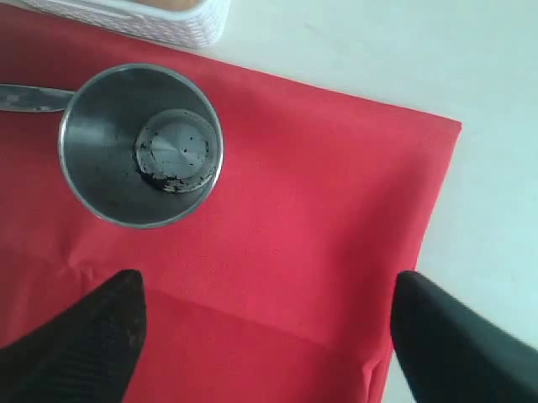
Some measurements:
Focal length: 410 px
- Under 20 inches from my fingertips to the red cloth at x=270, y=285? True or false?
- true
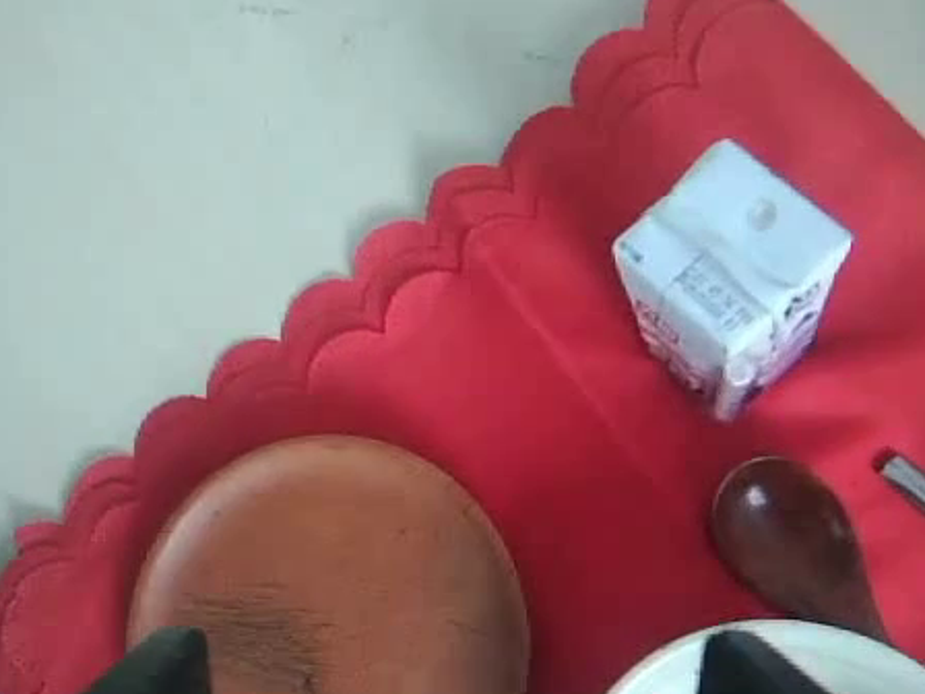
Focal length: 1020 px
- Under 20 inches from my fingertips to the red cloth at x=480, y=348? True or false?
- true
